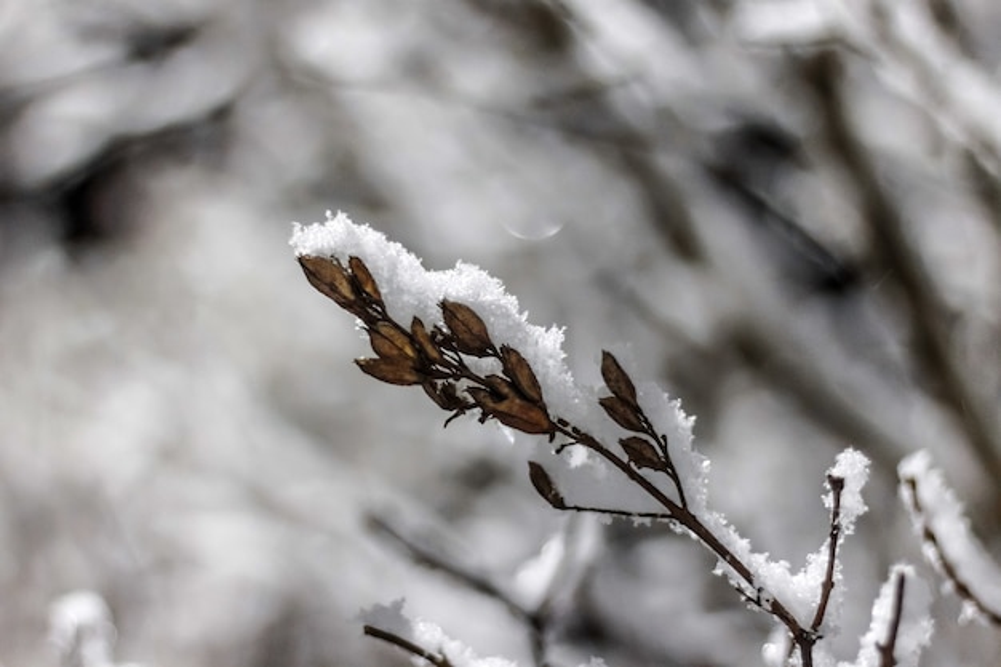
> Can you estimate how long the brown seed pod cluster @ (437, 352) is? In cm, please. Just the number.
4.9
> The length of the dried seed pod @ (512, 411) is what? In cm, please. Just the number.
1.5
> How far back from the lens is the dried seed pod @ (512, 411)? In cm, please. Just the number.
18.1
